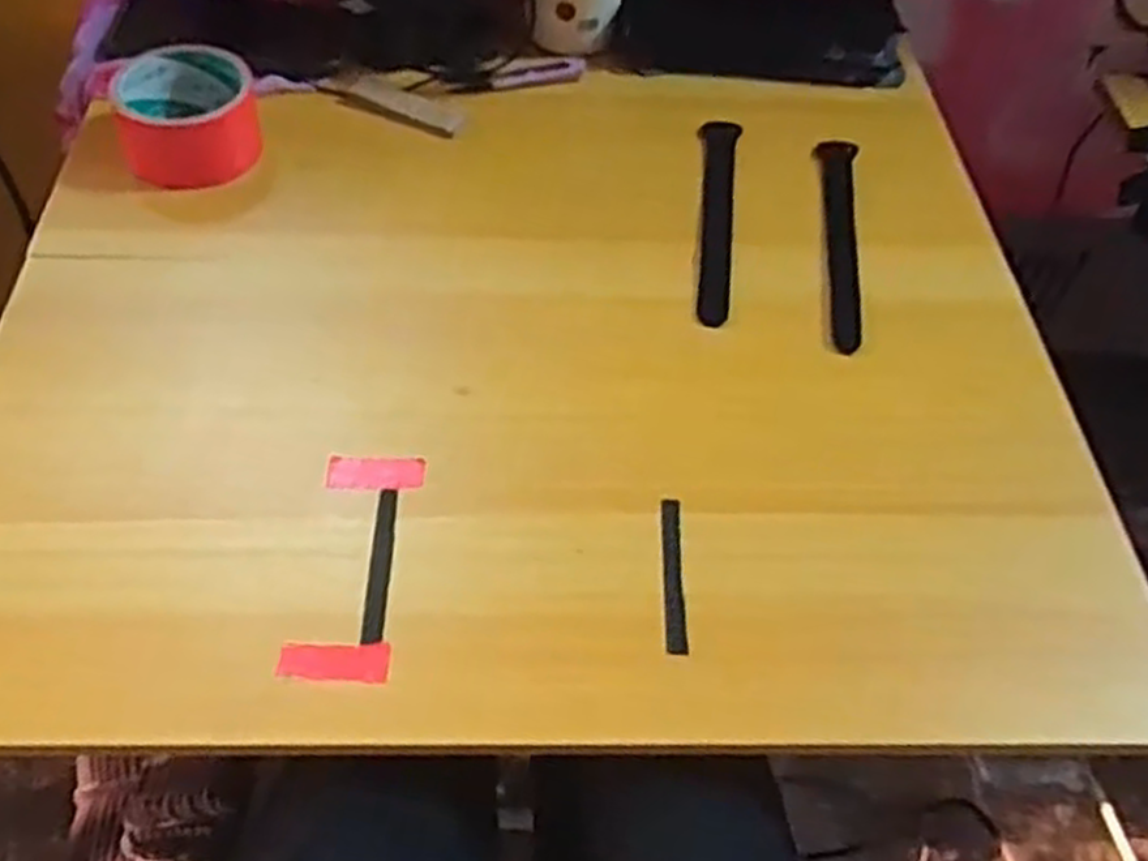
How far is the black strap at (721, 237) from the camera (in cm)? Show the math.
Opposite edges: (719, 121), (717, 327)
Real size ≈ 13.0 cm
Size in the image = √((719 - 717)² + (327 - 121)²) = 206 px
Focal length ≈ 1030 px
Depth = focal length · real size / size in the image = 1030 · 13.0 / 206 = 65.0 cm
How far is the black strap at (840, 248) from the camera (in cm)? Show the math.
Opposite edges: (835, 141), (840, 354)
Real size ≈ 13.2 cm
Size in the image = √((840 - 835)² + (354 - 141)²) = 213 px
Depth = focal length · real size / size in the image = 1030 · 13.2 / 213 = 63.8 cm
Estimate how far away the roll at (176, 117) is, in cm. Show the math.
Opposite edges: (114, 116), (259, 116)
Real size ≈ 9.1 cm
Size in the image = 259 - 114 = 145 px
Depth = focal length · real size / size in the image = 1030 · 9.1 / 145 = 64.6 cm
